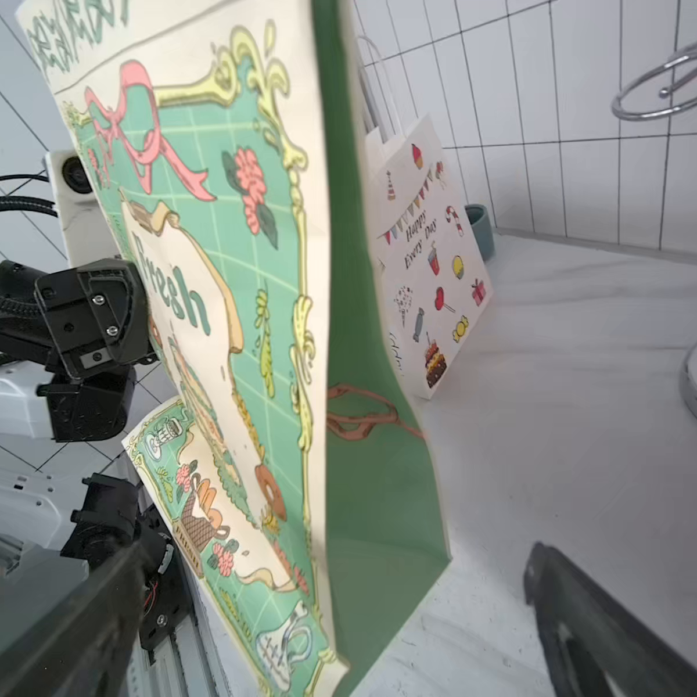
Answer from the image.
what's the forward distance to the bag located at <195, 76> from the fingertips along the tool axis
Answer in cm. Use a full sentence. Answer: The forward offset of the bag located at <195, 76> from the gripper's fingertips along the tool axis is 2.8 cm.
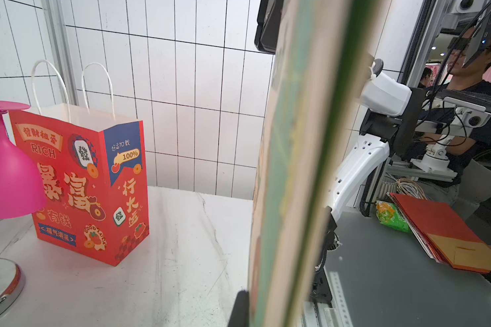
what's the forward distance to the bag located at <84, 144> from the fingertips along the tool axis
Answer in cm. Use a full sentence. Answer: The forward offset of the bag located at <84, 144> from the gripper's fingertips along the tool axis is 29.1 cm.
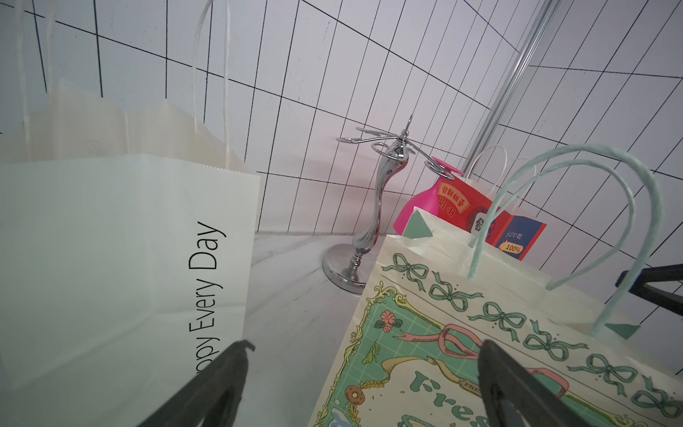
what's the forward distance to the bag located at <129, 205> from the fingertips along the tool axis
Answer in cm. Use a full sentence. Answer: The forward offset of the bag located at <129, 205> from the gripper's fingertips along the tool axis is 6.1 cm.
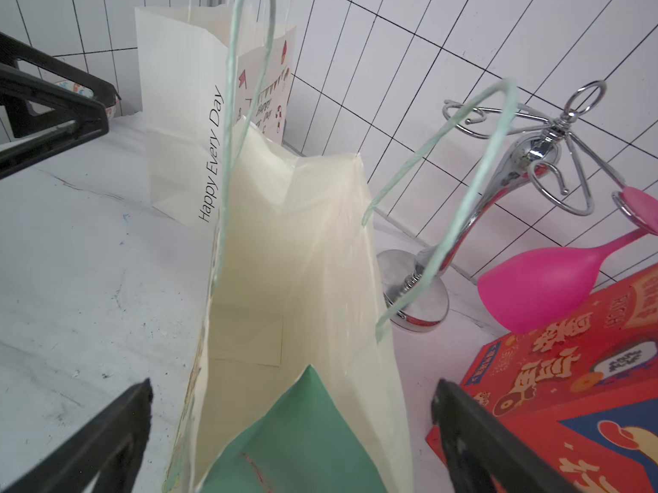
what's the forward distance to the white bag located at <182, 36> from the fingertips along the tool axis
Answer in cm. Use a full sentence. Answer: The forward offset of the white bag located at <182, 36> from the gripper's fingertips along the tool axis is 29.5 cm.
